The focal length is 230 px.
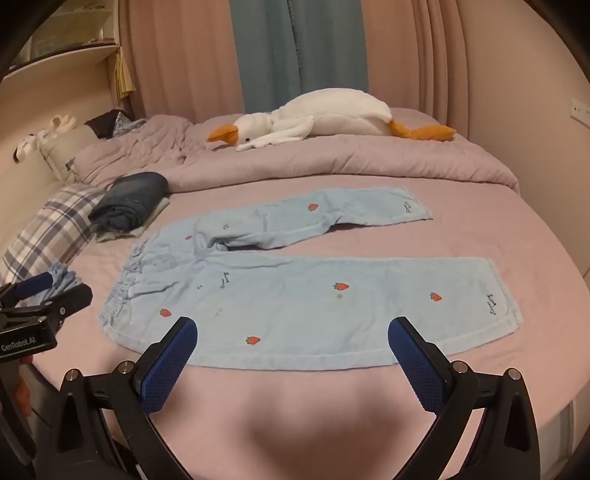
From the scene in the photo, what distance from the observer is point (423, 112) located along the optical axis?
3.546 ft

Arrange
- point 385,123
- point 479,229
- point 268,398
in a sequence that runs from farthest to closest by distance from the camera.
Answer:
point 385,123
point 479,229
point 268,398

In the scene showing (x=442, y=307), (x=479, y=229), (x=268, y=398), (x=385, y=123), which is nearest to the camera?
(x=268, y=398)

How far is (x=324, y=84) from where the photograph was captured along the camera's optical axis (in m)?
1.05

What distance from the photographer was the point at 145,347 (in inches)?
10.18

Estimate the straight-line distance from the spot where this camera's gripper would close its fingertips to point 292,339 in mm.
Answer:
157

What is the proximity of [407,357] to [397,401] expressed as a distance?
181mm

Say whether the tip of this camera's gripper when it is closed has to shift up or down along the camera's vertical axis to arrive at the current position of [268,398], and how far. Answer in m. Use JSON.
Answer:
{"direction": "down", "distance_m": 0.129}

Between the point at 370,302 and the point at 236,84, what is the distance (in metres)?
1.38

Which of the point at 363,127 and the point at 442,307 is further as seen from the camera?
the point at 363,127

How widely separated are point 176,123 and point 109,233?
0.86 metres

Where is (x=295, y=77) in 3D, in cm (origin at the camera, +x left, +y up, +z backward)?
(0.3, 97.7, -102.1)

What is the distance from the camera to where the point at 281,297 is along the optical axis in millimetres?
321

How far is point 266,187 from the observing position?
2.015 feet

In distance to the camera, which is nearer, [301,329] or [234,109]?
[301,329]

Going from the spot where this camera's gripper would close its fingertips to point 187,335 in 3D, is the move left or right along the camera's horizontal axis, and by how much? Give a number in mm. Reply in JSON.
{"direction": "left", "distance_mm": 53}

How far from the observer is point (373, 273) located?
1.112ft

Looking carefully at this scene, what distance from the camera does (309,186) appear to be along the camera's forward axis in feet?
1.93

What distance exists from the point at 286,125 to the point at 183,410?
833 millimetres

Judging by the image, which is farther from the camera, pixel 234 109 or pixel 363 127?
pixel 234 109

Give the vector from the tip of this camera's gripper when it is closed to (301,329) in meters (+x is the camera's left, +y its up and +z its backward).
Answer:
(-0.006, -0.063, -0.149)

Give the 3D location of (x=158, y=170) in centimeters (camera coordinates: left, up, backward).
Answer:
(48.5, 28.3, -66.4)

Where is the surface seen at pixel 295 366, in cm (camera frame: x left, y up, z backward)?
(0.1, -13.4, -24.1)

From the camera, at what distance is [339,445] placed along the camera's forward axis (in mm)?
170

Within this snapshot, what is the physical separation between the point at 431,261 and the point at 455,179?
39.6 cm

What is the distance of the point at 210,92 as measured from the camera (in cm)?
108.1

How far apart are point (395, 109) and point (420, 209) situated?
83.3cm
